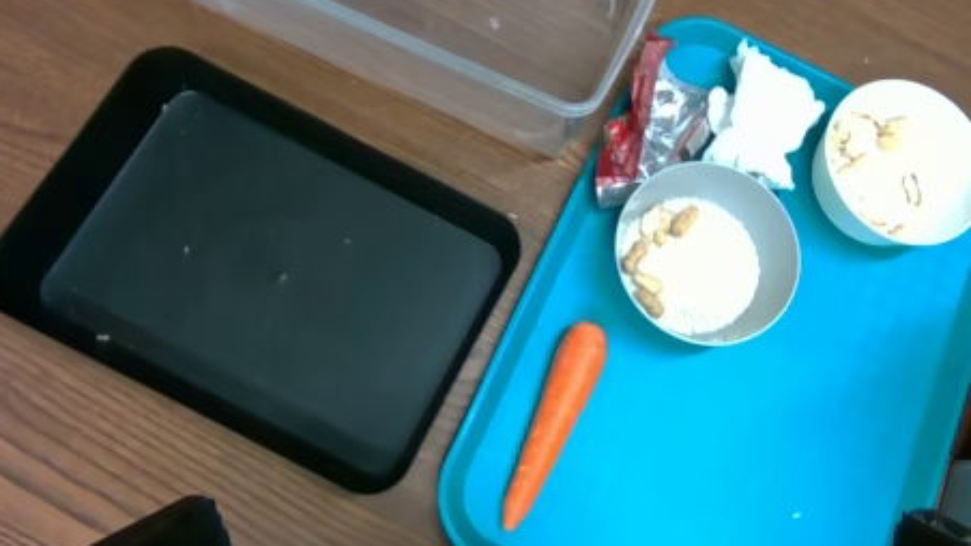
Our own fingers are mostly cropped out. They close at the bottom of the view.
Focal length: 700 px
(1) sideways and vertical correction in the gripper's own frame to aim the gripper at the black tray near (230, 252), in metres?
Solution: Left 0.211 m, down 0.102 m.
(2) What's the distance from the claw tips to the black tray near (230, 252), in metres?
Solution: 0.413 m.
